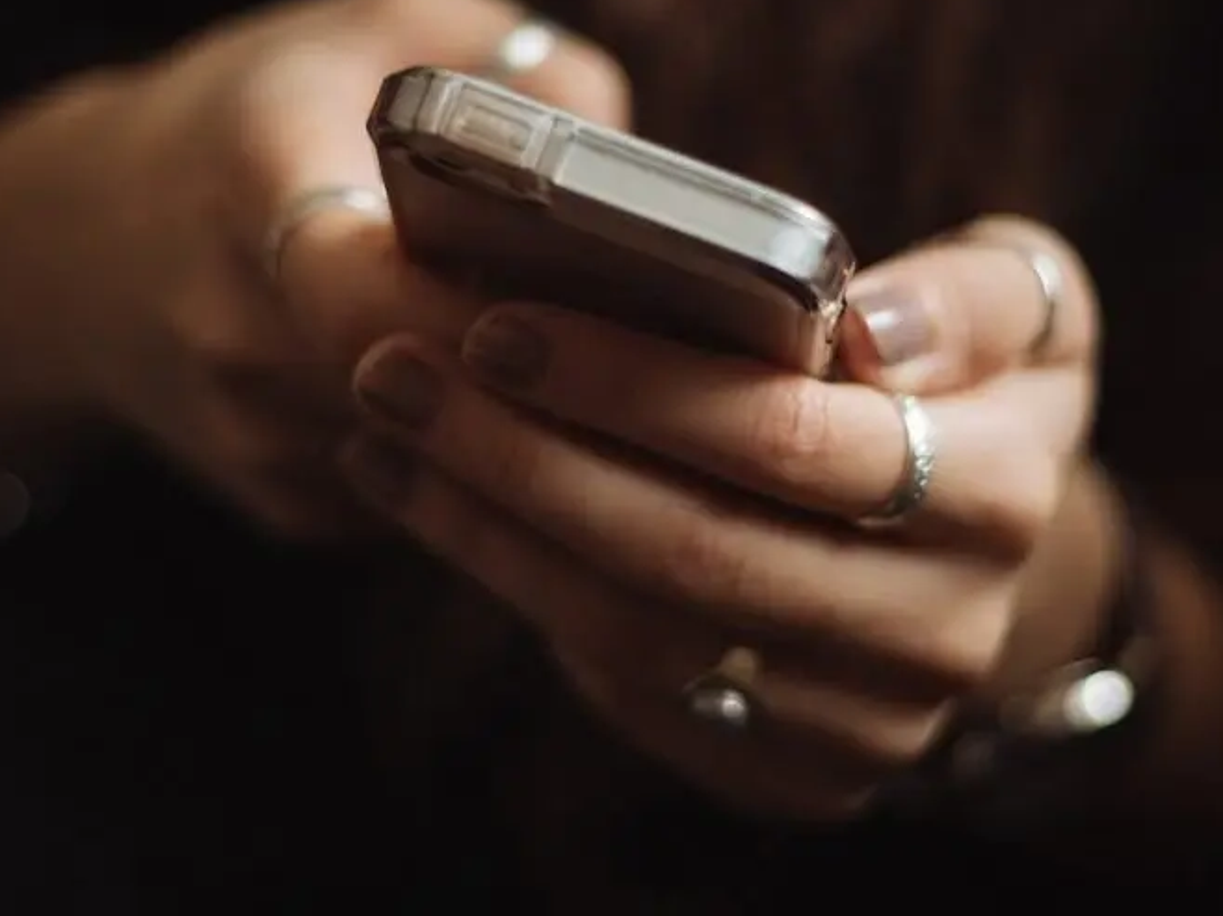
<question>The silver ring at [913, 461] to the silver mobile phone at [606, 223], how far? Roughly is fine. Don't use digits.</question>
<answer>Eight centimetres.</answer>
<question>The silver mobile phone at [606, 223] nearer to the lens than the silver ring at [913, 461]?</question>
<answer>Yep.</answer>
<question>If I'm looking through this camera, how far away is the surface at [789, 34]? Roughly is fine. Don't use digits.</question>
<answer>Fifty-four centimetres.</answer>
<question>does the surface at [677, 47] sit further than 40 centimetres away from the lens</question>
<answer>Yep.</answer>
